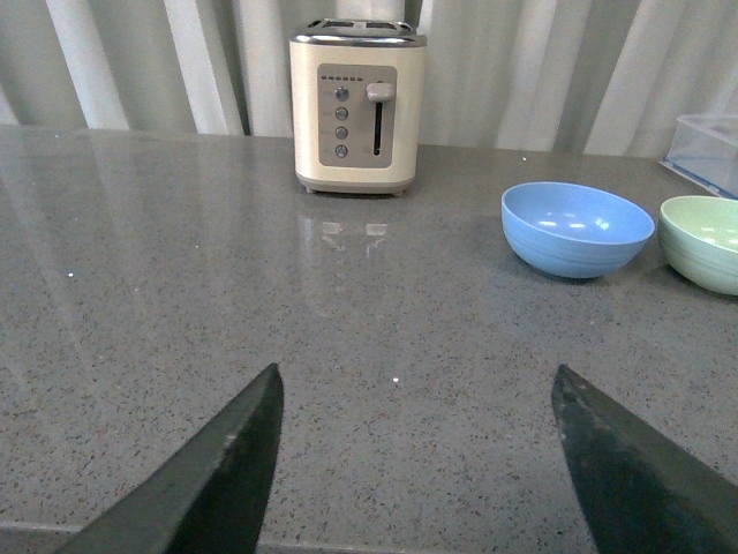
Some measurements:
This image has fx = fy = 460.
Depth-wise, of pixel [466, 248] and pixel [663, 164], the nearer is pixel [466, 248].
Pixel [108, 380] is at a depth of 0.30 metres.
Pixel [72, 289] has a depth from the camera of 0.38 metres.
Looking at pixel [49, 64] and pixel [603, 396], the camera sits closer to pixel [603, 396].
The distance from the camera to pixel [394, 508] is 0.23 metres.
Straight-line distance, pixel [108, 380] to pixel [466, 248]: 0.33 metres.
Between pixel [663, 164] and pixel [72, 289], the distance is 0.82 metres.
